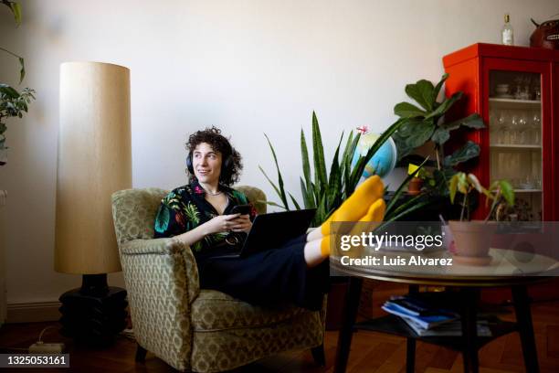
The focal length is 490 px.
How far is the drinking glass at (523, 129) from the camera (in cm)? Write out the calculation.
Edges: (522, 114), (522, 144)
Physical size ≈ 20.6 cm
Size in pixels = 144 - 114 = 30 px
Distance = focal length × physical size / size in pixels = 490 × 20.6 / 30 = 336.5 cm
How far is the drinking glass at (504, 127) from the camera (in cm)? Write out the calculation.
Edges: (502, 111), (503, 144)
Physical size ≈ 22.2 cm
Size in pixels = √((503 - 502)² + (144 - 111)²) = 33 px
Distance = focal length × physical size / size in pixels = 490 × 22.2 / 33 = 329.6 cm
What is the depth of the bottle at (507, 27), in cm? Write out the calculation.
Edges: (507, 13), (507, 45)
Physical size ≈ 22.2 cm
Size in pixels = 45 - 13 = 32 px
Distance = focal length × physical size / size in pixels = 490 × 22.2 / 32 = 339.9 cm
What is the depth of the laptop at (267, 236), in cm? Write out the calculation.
Edges: (219, 257), (315, 211)
Physical size ≈ 39.5 cm
Size in pixels = √((315 - 219)² + (257 - 211)²) = 106 px
Distance = focal length × physical size / size in pixels = 490 × 39.5 / 106 = 182.6 cm
